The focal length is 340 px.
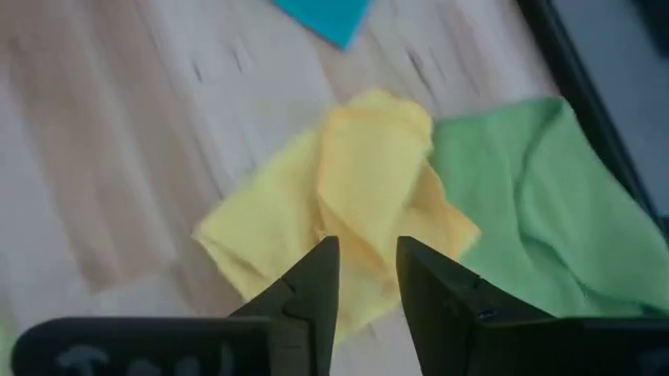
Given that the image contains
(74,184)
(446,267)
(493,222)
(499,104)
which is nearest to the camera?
(446,267)

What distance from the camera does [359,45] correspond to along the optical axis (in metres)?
0.257

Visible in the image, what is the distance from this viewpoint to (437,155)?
0.246 metres

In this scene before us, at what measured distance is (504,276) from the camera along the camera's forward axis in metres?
0.250

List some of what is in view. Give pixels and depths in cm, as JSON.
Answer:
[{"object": "yellow towel", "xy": [346, 198], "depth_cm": 19.3}]

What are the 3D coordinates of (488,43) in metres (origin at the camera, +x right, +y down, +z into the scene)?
(0.137, -0.133, 0.304)

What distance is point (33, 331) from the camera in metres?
0.035

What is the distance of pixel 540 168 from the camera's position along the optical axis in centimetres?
28.4

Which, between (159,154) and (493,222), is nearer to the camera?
(159,154)

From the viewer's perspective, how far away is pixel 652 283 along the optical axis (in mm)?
260

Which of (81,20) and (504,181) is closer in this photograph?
(81,20)

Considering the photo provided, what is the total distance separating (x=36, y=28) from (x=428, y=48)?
0.856ft

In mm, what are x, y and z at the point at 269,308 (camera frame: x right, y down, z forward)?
(-12, 21, 61)

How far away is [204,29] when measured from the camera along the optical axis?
8.64 inches

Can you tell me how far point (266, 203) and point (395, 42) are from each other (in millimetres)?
168

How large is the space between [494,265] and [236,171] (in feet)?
0.636

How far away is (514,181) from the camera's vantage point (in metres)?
0.275

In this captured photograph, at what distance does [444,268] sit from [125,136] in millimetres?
189
